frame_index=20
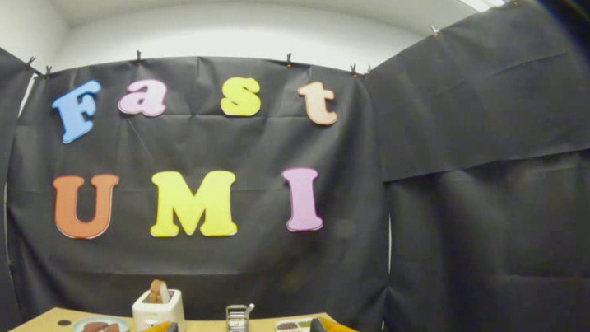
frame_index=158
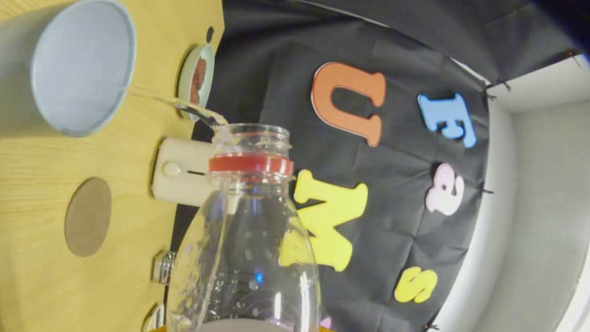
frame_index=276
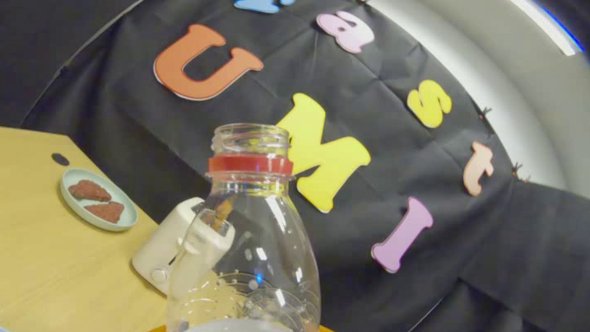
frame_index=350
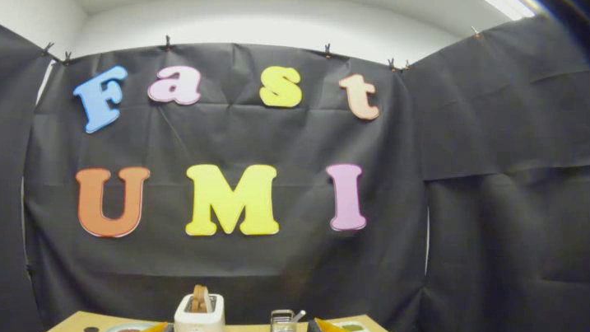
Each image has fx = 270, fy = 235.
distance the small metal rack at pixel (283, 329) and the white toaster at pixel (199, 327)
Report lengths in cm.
27.5 centimetres
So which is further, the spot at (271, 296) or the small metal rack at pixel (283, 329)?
The spot at (271, 296)
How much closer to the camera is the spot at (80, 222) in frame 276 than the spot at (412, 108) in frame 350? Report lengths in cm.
96.1 centimetres
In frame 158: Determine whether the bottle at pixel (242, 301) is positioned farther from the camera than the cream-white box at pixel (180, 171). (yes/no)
No
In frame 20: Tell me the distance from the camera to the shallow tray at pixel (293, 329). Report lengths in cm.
70.8 centimetres
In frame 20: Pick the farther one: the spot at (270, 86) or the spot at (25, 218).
The spot at (270, 86)
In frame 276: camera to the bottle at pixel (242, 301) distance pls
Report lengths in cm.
7.2 centimetres
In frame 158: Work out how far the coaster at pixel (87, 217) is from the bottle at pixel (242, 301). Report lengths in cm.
25.0 centimetres
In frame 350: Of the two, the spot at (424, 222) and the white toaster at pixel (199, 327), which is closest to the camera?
The white toaster at pixel (199, 327)
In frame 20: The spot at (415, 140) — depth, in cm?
115.2 centimetres
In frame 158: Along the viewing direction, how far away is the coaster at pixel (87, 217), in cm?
21.8 centimetres
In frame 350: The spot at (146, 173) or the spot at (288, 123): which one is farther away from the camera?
The spot at (288, 123)
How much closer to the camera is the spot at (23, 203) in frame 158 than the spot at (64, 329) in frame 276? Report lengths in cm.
4.0 centimetres
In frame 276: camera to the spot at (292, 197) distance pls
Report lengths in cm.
82.6 centimetres
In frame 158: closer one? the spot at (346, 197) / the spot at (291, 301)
The spot at (291, 301)
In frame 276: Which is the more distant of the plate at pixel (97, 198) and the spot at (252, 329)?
The plate at pixel (97, 198)
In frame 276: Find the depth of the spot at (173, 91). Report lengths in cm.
76.9 centimetres
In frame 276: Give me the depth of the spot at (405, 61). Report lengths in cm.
103.8 centimetres
